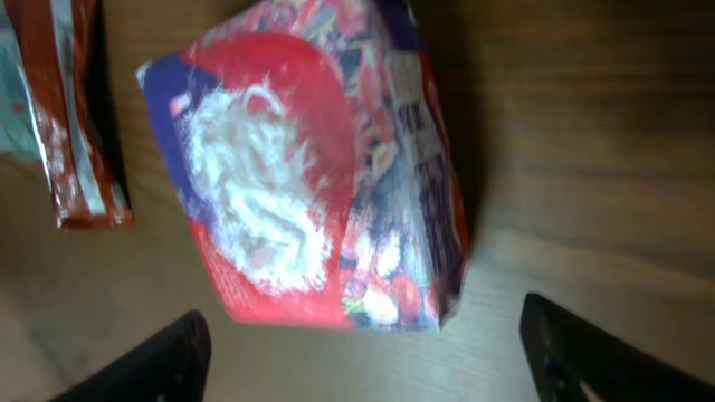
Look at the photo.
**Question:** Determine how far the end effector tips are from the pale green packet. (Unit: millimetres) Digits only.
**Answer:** 288

